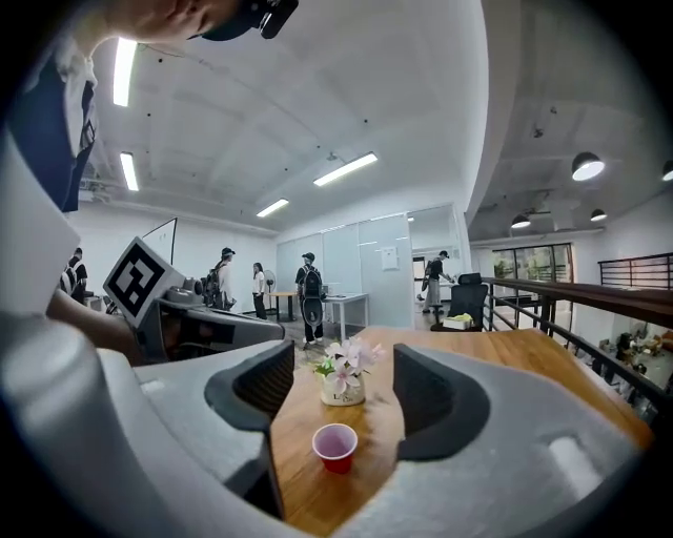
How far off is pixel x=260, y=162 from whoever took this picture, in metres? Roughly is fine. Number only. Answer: 3.1
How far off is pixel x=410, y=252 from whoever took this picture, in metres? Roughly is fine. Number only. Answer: 2.9
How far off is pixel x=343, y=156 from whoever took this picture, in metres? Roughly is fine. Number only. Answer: 3.0
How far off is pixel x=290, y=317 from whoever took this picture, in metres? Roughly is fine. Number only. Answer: 4.3
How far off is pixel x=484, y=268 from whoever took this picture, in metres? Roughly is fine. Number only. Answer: 4.3
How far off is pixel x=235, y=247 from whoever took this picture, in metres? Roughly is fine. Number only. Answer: 4.6
